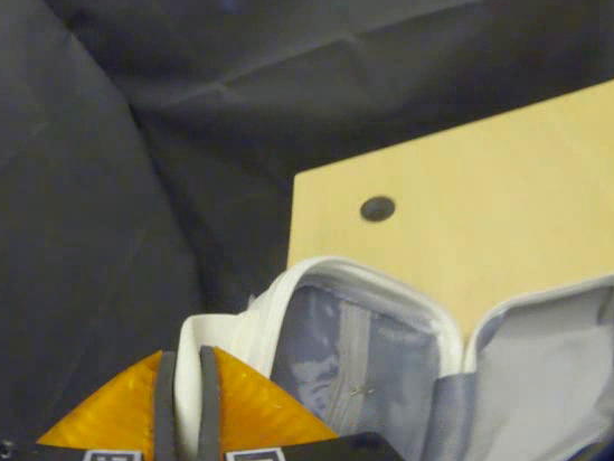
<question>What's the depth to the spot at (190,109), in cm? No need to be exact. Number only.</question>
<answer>94</answer>
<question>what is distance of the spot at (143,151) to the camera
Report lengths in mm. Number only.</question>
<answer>1050</answer>
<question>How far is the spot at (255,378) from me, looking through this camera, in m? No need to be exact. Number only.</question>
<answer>0.12</answer>
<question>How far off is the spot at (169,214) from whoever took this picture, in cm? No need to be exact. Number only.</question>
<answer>113</answer>
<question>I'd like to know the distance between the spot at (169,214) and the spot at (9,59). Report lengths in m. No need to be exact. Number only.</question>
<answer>0.76</answer>
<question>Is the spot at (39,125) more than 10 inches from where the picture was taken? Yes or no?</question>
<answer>Yes.</answer>
